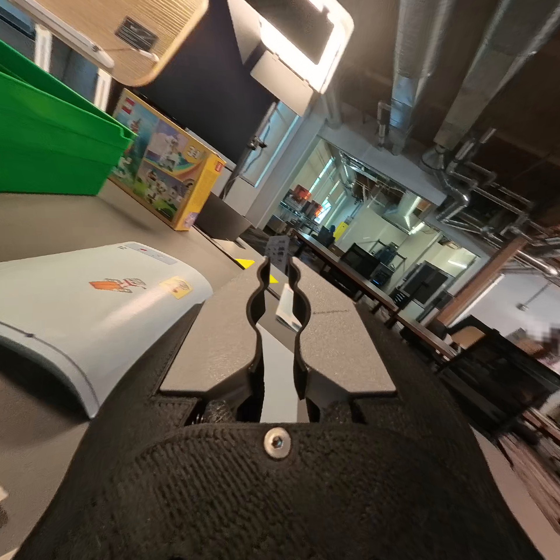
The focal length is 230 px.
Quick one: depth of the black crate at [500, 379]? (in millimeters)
1498 mm.
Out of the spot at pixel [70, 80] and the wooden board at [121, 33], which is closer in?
The wooden board at [121, 33].
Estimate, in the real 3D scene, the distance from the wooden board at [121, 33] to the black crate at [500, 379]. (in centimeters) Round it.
227 cm.
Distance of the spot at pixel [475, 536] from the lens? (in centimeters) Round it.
4 cm.
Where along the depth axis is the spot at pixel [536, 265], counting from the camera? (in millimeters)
4026 mm.
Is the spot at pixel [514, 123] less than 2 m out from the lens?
No.
